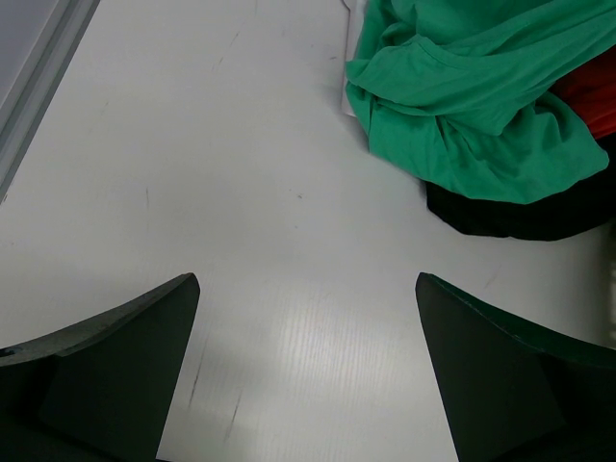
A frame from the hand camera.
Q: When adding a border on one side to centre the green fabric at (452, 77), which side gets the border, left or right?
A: right
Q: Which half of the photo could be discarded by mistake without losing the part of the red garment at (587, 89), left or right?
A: left
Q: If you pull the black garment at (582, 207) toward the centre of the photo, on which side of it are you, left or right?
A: left
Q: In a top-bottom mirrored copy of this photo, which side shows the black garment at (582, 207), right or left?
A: right
